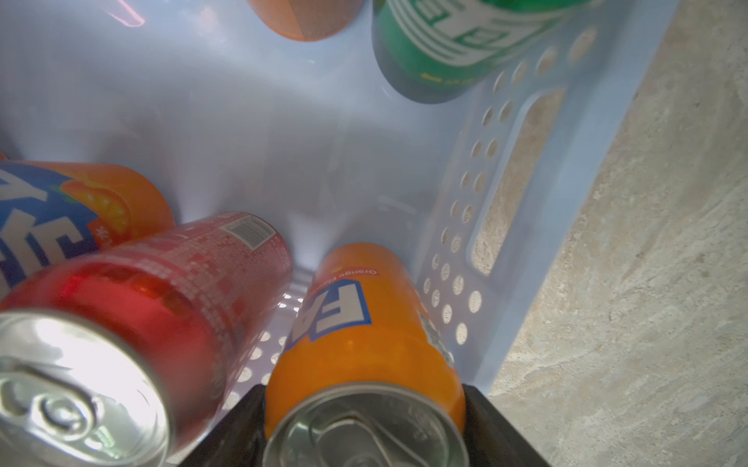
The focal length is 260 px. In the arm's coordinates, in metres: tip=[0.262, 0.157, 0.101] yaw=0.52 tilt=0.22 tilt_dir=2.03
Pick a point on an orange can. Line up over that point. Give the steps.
Orange can: pixel (364, 323)
Spot straight below the gripper: (362, 291)
Gap right in the picture ≈ -0.001 m
Gap up in the picture ≈ 0.029 m (as if seen from straight overhead; perspective puts the point's pixel below the landing spot)
Picture right, in the arm's axes = (cos(yaw), sin(yaw)) = (cos(0.52), sin(0.52)) = (0.868, 0.497)
Picture up, in the arm's axes = (-sin(yaw), cos(yaw)) = (-0.497, 0.868)
Move = gap right × picture right + gap up × picture up = -0.001 × (0.868, 0.497) + 0.029 × (-0.497, 0.868) = (-0.015, 0.025) m
Goal = tip + move = (0.262, 0.157) + (-0.015, 0.025) = (0.247, 0.182) m
Distance to move = √((-0.015)² + 0.025²) = 0.029 m
Lined up already (within 0.02 m)? 0.029 ≥ 0.02, so no
